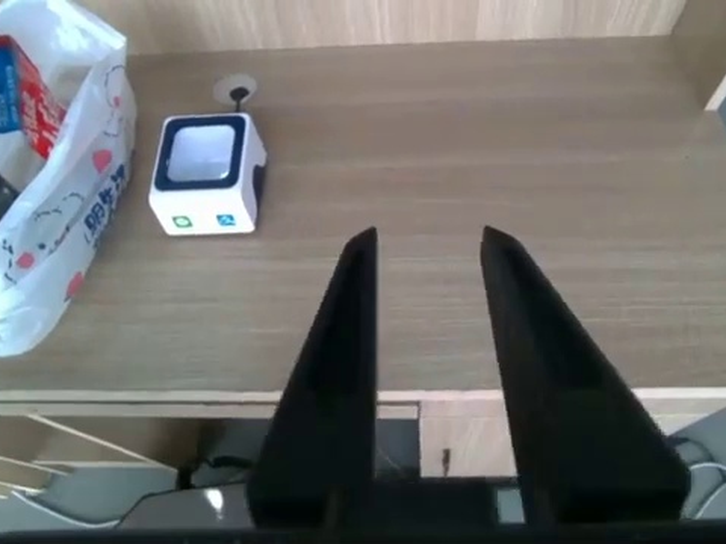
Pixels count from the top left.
Which has the lower depth value, the point at x=244, y=218 or the point at x=324, y=135? point at x=244, y=218
How far is the point at x=85, y=449 beyond the point at x=698, y=159 as seen from the camera (m)? Just the number. 0.509
what is distance of the point at x=93, y=342 to the camera
Measure in m. Just the number. 0.462
What's the camera's distance to the point at x=155, y=129 (m)? Just the number. 0.603
